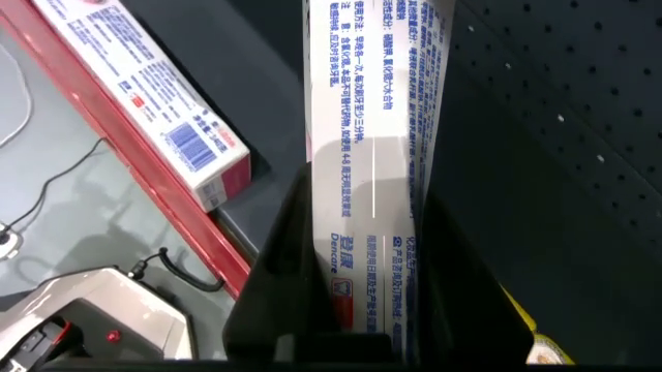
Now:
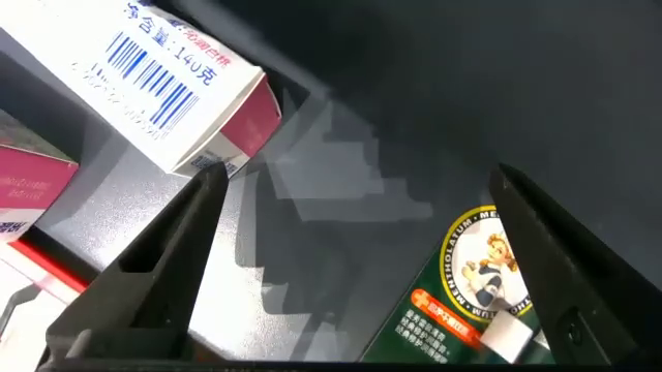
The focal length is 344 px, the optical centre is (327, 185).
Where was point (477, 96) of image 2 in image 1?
[470, 197]
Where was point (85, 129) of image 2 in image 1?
[259, 162]
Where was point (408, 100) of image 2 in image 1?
[432, 190]
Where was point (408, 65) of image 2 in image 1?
[435, 172]
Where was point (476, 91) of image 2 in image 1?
[469, 194]
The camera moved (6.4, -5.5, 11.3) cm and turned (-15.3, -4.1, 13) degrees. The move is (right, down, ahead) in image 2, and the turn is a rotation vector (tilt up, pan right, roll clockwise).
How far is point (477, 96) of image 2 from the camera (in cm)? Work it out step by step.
Match in image 1: (470, 197)
Lens distortion: small
Corrected for the turn = (470, 197) rotated by (15.3, 4.1, -13) degrees = (494, 65)
Disparity in y = 65 − 96 = -31 px
Pixels from centre = 65 − 185 = -120 px
Depth = (focal length × move down − pixels from centre × move ahead) / disparity = (344 × (-5.5) − (-120) × 11.3) / (-31) = (-1892 − (-1356)) / (-31) = -536 / (-31) = 17.3 cm
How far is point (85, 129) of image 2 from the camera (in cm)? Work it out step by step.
Match in image 1: (259, 162)
Lens distortion: small
Corrected for the turn = (259, 162) rotated by (15.3, 4.1, -13) degrees = (267, 82)
Disparity in x = 267 − 85 = 182 px
Pixels from centre = 267 − 327 = -60 px
Depth = (focal length × move right − pixels from centre × move ahead) / disparity = (344 × 6.4 − (-60) × 11.3) / 182 = (2201.6 − (-678)) / 182 = 2879.6 / 182 = 15.8 cm
